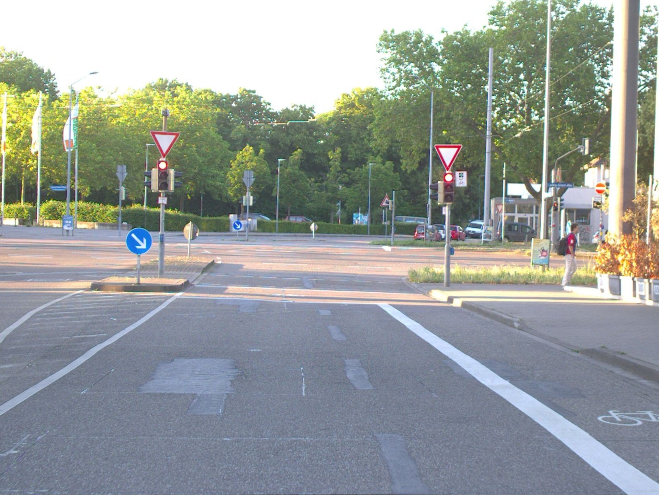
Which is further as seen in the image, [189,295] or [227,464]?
[189,295]

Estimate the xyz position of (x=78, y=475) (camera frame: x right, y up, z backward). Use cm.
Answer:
(-152, -137, -855)

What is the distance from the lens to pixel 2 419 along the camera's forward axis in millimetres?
10750

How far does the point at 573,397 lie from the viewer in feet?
41.6

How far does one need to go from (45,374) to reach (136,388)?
152 centimetres

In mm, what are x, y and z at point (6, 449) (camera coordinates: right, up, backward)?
(-2148, -1333, -9389)

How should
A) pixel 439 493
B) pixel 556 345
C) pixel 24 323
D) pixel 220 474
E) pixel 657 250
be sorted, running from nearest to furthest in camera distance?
1. pixel 439 493
2. pixel 220 474
3. pixel 556 345
4. pixel 24 323
5. pixel 657 250

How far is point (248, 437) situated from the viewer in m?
10.1

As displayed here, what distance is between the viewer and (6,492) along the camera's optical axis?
797 centimetres

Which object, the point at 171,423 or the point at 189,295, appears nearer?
the point at 171,423

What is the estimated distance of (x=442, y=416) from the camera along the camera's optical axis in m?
11.3

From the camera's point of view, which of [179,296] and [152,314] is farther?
[179,296]

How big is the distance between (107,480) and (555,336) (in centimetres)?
1275

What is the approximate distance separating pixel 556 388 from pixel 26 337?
812cm

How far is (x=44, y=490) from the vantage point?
317 inches

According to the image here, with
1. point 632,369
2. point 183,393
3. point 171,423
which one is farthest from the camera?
point 632,369

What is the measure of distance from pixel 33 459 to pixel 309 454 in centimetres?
179

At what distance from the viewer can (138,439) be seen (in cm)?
994

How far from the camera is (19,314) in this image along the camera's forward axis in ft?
76.4

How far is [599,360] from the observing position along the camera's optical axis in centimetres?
1653

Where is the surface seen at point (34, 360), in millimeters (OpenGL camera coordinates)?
(-3264, -1240, -15622)

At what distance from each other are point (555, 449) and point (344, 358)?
680cm

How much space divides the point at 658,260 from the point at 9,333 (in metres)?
14.4
